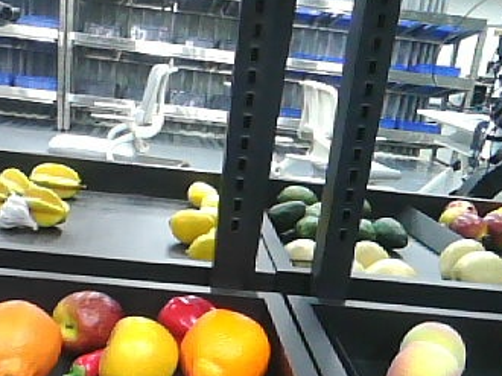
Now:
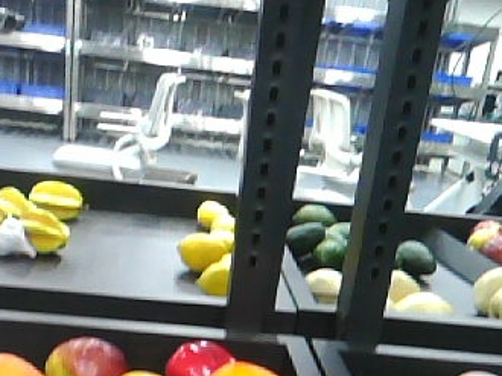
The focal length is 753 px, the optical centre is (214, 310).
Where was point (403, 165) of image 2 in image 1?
[367, 140]
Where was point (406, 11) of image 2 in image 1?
[367, 5]
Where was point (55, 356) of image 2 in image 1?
[61, 306]
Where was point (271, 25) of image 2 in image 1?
[249, 17]
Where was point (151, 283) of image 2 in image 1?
[145, 251]
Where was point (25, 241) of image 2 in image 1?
[28, 215]
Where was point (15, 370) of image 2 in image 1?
[29, 313]
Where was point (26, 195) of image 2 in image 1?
[27, 175]
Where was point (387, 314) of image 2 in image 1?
[354, 274]
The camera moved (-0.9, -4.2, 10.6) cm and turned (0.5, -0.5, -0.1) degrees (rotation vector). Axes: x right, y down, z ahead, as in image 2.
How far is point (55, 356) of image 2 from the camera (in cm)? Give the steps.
In image 1: (61, 306)
Lens distortion: small
Without the rotation = (61, 306) rotated by (-0.5, 0.5, 0.1) degrees = (68, 312)
Shift in y = 312 - 356 = -44 px
Pixels from centre = 312 - 310 = 2 px
Depth = (focal length * move down - pixels from centre * move ahead) / shift = (753 * (-4.2) - 2 * 10.6) / (-44) = (-3162.6 - 21.2) / (-44) = -3183.8 / (-44) = 72.4 cm
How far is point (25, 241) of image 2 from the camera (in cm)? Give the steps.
In image 1: (28, 215)
Lens distortion: small
Without the rotation = (28, 215) rotated by (-0.5, 0.5, 0.1) degrees = (35, 222)
Shift in y = 222 - 241 = -19 px
Pixels from centre = 222 - 310 = -88 px
Depth = (focal length * move down - pixels from centre * move ahead) / shift = (753 * (-4.2) - (-88) * 10.6) / (-19) = (-3162.6 - (-932.8)) / (-19) = -2229.8 / (-19) = 117.4 cm
